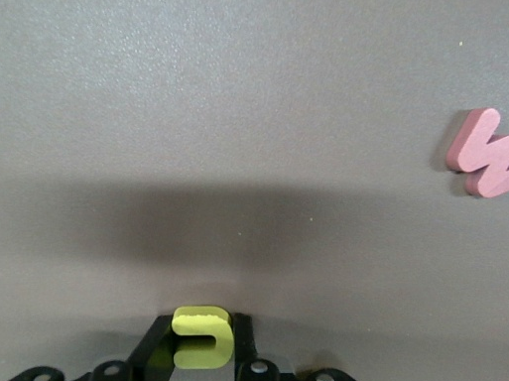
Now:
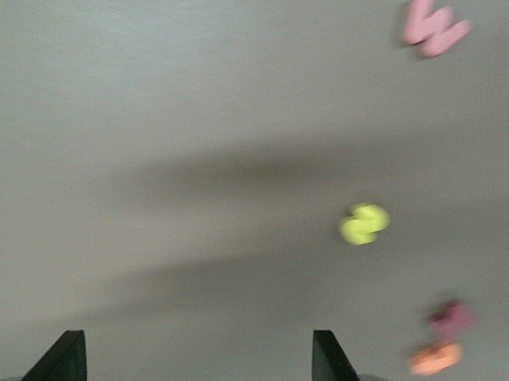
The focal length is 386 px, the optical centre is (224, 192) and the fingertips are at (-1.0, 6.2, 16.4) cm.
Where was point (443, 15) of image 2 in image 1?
[508, 146]
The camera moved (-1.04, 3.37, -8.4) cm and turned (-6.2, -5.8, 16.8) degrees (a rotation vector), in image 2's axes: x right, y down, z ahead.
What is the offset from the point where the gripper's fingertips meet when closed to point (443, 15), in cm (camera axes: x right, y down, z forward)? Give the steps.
Same point in image 1: (508, 146)
Lens distortion: small
Corrected for the turn = (508, 146) rotated by (6.2, 5.8, -16.8) degrees = (548, 1)
Parallax in x = 548 - 443 = 105 px
Pixels from centre = 548 - 224 = 324 px
Depth = (focal length · move right - pixels from centre · move ahead) / parallax = (386 · (-1.04) - 324 · (-8.4)) / 105 = (-401.44 - (-2721.6)) / 105 = 2320.16 / 105 = 22.1 cm
Right of the camera ≈ 12.7 cm
Down from the camera ≈ -10.3 cm
From the fingertips = (right, down, depth) - fingertips = (12.7, -10.3, 22.1) - (-1.0, 6.2, 16.4) = (13.7, -16.5, 5.7) cm
Between the fingers? no
